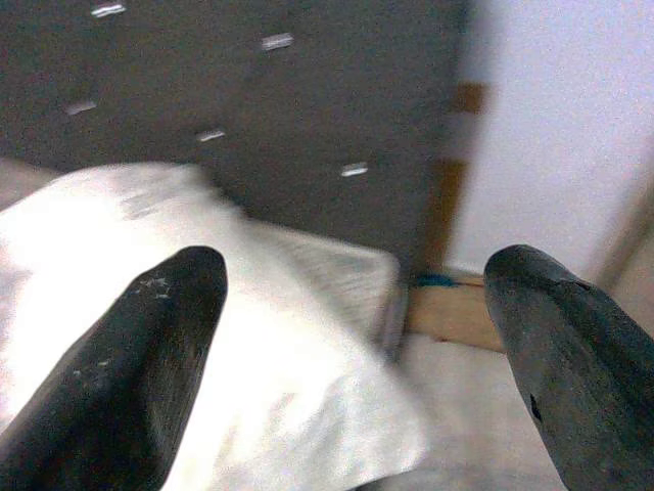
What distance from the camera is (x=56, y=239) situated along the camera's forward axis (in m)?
0.487

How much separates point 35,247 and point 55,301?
0.374ft

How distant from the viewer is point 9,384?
367 millimetres

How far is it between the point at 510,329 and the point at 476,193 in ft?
3.274

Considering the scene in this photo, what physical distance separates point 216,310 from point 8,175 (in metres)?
1.002

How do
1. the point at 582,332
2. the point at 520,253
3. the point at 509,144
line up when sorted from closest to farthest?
the point at 582,332, the point at 520,253, the point at 509,144

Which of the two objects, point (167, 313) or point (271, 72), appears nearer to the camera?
point (167, 313)

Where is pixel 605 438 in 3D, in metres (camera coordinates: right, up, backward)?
(0.040, -0.028, -0.061)

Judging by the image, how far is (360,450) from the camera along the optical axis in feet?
1.258

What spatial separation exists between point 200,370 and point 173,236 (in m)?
0.451

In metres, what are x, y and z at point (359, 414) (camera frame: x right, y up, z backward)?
(0.027, -0.158, -0.390)

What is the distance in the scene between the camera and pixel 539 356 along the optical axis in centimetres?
7.8

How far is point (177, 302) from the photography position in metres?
0.071

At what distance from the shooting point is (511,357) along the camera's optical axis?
91 millimetres

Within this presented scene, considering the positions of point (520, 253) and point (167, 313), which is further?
point (520, 253)

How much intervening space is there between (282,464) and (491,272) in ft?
1.018

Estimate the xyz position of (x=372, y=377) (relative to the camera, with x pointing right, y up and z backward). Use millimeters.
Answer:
(42, -133, -422)

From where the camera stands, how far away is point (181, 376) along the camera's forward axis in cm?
7.4

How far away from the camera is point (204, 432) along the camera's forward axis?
33.3cm

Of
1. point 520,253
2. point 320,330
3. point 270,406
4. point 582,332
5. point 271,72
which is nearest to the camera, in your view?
point 582,332

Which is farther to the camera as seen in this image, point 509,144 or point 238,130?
point 509,144

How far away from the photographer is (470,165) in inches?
38.63

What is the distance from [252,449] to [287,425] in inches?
1.34
